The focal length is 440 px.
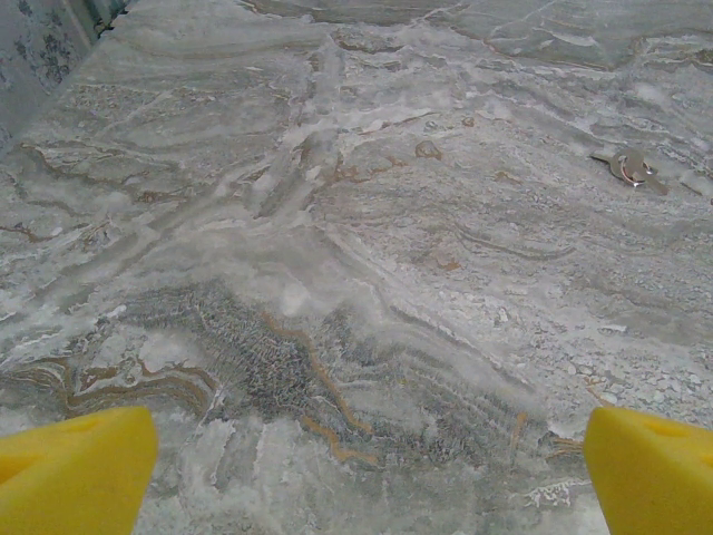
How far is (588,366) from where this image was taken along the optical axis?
156mm

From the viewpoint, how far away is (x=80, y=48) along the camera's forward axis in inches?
13.52

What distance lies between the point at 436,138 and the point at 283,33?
0.154m

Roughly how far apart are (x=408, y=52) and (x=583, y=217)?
6.46 inches

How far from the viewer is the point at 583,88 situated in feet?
0.843

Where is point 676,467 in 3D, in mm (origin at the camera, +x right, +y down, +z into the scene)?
(50, 31, 67)

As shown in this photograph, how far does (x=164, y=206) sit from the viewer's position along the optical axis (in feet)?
0.690

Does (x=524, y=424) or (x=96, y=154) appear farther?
(x=96, y=154)

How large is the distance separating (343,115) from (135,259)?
13.5 centimetres

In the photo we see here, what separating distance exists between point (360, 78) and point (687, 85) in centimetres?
19.3

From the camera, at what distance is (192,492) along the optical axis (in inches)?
5.34

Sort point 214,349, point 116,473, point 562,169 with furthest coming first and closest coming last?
1. point 562,169
2. point 214,349
3. point 116,473

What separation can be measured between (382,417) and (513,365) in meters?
0.051

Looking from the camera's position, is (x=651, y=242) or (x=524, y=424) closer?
(x=524, y=424)

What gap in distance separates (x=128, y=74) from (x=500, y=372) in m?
0.289

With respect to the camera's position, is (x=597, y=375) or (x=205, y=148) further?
(x=205, y=148)

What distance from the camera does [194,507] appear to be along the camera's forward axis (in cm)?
13.3

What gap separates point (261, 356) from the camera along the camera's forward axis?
6.39 inches

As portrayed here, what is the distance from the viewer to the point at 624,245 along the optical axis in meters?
0.187

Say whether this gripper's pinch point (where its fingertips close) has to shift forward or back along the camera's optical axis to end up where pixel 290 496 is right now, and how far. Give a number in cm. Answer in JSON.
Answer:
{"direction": "forward", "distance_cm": 4.1}

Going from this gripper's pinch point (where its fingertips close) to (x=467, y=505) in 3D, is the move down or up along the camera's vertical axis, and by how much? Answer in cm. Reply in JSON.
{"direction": "down", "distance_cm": 3.7}

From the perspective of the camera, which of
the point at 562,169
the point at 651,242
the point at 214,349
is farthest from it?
the point at 562,169

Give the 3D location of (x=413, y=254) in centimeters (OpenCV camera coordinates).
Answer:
(2.6, -0.6, 18.8)

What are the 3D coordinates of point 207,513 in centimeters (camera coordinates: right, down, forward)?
(-4.5, 7.5, 13.2)

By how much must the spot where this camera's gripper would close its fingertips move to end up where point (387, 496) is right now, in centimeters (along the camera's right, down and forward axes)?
(0.8, 3.6, 4.0)

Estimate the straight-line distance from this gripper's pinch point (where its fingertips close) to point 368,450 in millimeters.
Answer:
54

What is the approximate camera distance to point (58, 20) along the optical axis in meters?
0.356
